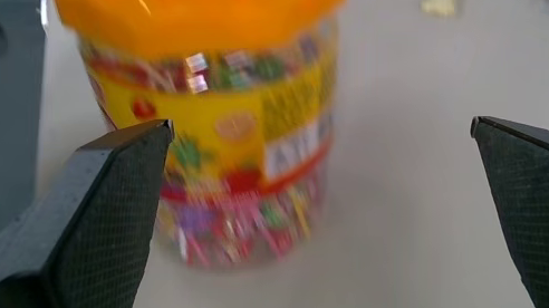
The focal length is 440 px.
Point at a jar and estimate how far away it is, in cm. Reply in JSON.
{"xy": [209, 73], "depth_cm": 19.2}
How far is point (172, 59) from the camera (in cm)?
18.6
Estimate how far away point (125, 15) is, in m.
0.175
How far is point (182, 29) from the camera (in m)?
0.176
